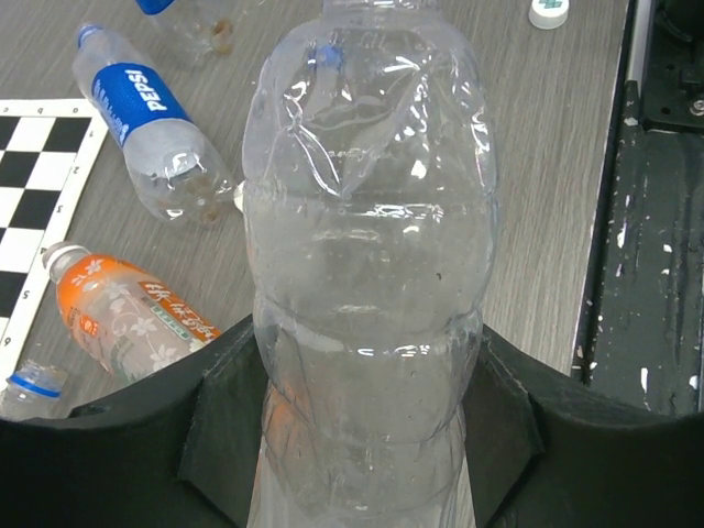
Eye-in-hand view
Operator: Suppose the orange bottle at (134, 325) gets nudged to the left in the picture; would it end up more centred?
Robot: No.
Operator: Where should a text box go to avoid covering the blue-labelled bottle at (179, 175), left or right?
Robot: Right.
